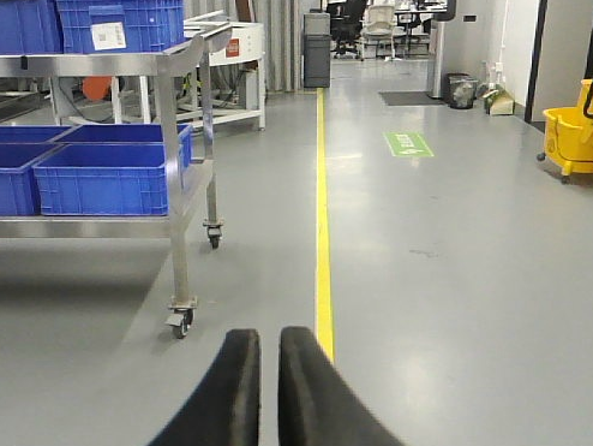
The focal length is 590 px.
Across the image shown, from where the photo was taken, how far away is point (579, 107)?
339.8 cm

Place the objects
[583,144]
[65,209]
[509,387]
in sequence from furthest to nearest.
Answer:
[583,144], [65,209], [509,387]

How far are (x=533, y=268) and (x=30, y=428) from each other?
1.86m

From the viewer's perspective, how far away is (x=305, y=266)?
2.39 m

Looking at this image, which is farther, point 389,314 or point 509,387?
point 389,314

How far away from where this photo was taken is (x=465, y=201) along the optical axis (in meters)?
3.14

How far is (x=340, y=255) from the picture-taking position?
2492 mm

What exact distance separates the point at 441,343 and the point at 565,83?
11.993ft

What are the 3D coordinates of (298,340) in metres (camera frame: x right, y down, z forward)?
(0.000, 0.022, 0.110)

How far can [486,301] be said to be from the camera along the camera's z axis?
6.999ft

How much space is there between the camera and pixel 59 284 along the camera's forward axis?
2.24 m

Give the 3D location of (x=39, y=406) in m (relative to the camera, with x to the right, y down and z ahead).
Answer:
(-0.686, 0.490, 1.557)

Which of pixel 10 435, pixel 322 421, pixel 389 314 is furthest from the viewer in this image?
pixel 389 314

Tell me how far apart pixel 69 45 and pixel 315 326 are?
46.20 inches

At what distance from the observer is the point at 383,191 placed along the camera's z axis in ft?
10.79

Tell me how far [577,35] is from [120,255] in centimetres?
392.5

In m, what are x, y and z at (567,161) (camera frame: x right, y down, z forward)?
(1.472, -0.335, 3.356)

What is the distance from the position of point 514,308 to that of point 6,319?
1732mm

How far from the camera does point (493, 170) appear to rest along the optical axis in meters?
3.65

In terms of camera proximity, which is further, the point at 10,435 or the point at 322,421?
the point at 10,435

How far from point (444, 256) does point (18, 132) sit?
1.79 metres

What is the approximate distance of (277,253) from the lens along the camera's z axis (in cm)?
251.6

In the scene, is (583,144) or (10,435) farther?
(583,144)
